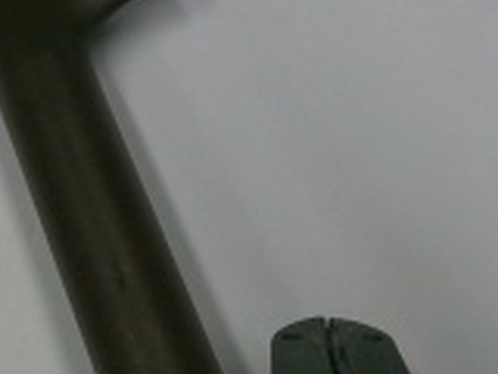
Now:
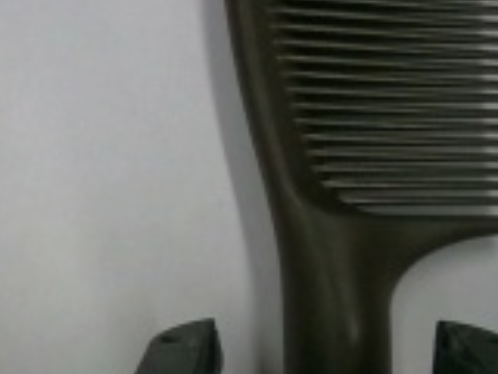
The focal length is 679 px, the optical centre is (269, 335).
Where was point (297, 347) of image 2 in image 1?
[12, 110]
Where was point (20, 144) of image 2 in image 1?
out of view
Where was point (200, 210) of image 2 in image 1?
out of view
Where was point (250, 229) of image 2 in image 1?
out of view
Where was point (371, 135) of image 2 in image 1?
out of view
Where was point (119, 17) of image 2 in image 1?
out of view
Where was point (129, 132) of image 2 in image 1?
out of view
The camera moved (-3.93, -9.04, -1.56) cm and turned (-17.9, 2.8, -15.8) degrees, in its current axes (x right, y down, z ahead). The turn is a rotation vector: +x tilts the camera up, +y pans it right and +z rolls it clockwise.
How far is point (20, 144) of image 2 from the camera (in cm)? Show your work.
Match in image 1: out of view, so can't triangulate
Estimated depth ≈ 11.8 cm
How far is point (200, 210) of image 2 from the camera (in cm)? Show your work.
Match in image 1: out of view, so can't triangulate
Estimated depth ≈ 12.2 cm
